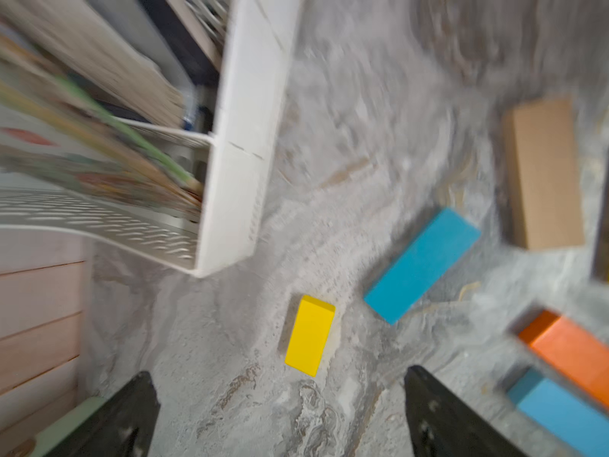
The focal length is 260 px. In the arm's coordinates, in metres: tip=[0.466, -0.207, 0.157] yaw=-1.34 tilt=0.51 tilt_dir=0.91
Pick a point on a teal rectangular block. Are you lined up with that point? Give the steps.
Teal rectangular block: at (447, 237)
Going straight down, the gripper lands at: (332, 281)
Error right in the picture ≈ 0.084 m
Error up in the picture ≈ 0.041 m
Picture right, in the arm's axes = (cos(yaw), sin(yaw)) = (cos(-1.34), sin(-1.34)) = (0.229, -0.973)
Picture up, in the arm's axes = (-sin(yaw), cos(yaw)) = (0.973, 0.229)
Move = error right × picture right + error up × picture up = 0.084 × (0.229, -0.973) + 0.041 × (0.973, 0.229) = (0.059, -0.072) m
Goal = tip + move = (0.466, -0.207) + (0.059, -0.072) = (0.525, -0.279) m
Length of the move = √(0.059² + (-0.072)²) = 0.093 m
Lined up (within 0.02 m)? 0.093 ≥ 0.02, so no
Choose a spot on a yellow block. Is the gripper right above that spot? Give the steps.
Yellow block: at (315, 313)
Going straight down, the gripper lands at: (332, 281)
Error right in the picture ≈ -0.012 m
Error up in the picture ≈ -0.023 m
Picture right, in the arm's axes = (cos(yaw), sin(yaw)) = (cos(-1.34), sin(-1.34)) = (0.229, -0.973)
Picture up, in the arm's axes = (-sin(yaw), cos(yaw)) = (0.973, 0.229)
Move = error right × picture right + error up × picture up = -0.012 × (0.229, -0.973) + (-0.023) × (0.973, 0.229) = (-0.025, 0.006) m
Goal = tip + move = (0.466, -0.207) + (-0.025, 0.006) = (0.441, -0.201) m
Length of the move = √((-0.025)² + 0.006²) = 0.026 m
Lined up (within 0.02 m)? 0.026 ≥ 0.02, so no
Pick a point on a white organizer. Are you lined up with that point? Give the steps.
White organizer: at (222, 246)
Going straight down, the gripper lands at: (332, 281)
Error right in the picture ≈ -0.068 m
Error up in the picture ≈ 0.034 m
Picture right, in the arm's axes = (cos(yaw), sin(yaw)) = (cos(-1.34), sin(-1.34)) = (0.229, -0.973)
Picture up, in the arm's axes = (-sin(yaw), cos(yaw)) = (0.973, 0.229)
Move = error right × picture right + error up × picture up = -0.068 × (0.229, -0.973) + 0.034 × (0.973, 0.229) = (0.018, 0.074) m
Goal = tip + move = (0.466, -0.207) + (0.018, 0.074) = (0.484, -0.133) m
Length of the move = √(0.018² + 0.074²) = 0.076 m
Lined up (within 0.02 m)? 0.076 ≥ 0.02, so no
